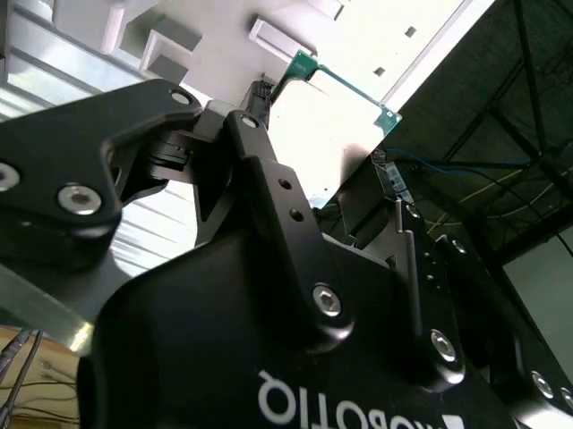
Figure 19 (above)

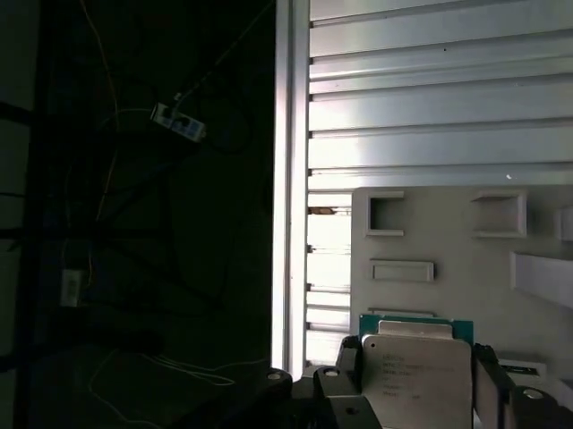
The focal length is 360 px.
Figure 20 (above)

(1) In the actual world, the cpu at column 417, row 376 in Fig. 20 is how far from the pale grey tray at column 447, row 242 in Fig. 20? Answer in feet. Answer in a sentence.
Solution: It's about 0.7 feet.
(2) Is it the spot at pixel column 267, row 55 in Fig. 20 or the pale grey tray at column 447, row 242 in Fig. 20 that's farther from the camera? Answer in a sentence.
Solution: My answer is the spot at pixel column 267, row 55 in Fig. 20.
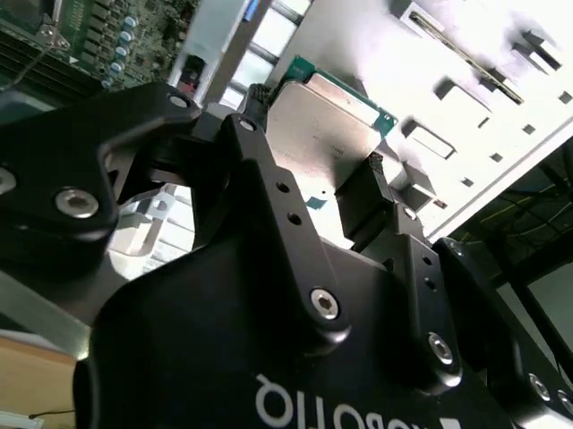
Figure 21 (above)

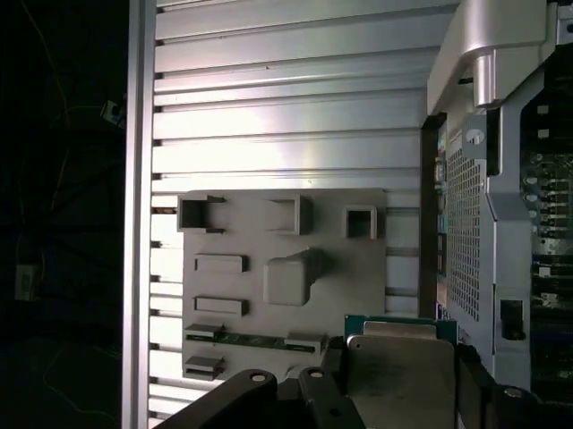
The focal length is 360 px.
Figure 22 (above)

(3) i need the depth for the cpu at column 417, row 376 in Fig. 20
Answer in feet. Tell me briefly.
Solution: Close to 0.5 feet.
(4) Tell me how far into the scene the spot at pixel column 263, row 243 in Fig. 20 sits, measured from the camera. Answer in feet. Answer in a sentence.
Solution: The camera is 3.9 feet from the spot at pixel column 263, row 243 in Fig. 20.
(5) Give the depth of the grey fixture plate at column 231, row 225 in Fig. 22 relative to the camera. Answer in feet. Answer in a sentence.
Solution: It's roughly 1.3 feet from the lens.
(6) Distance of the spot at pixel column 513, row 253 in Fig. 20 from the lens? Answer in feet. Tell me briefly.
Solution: Looks like 1.0 feet.
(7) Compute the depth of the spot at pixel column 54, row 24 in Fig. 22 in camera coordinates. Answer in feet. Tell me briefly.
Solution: Maybe 4.7 feet.
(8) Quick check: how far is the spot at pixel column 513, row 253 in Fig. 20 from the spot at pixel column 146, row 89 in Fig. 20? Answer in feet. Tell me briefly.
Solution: About 4.5 feet apart.
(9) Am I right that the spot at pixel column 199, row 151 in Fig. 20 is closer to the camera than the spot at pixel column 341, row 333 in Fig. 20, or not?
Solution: no
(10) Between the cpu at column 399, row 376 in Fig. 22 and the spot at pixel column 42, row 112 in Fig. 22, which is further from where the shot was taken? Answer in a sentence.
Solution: The farther one is the spot at pixel column 42, row 112 in Fig. 22.
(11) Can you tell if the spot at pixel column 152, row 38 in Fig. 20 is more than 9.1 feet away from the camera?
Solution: no
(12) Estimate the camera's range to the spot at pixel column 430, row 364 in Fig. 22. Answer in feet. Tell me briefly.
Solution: Around 0.5 feet.
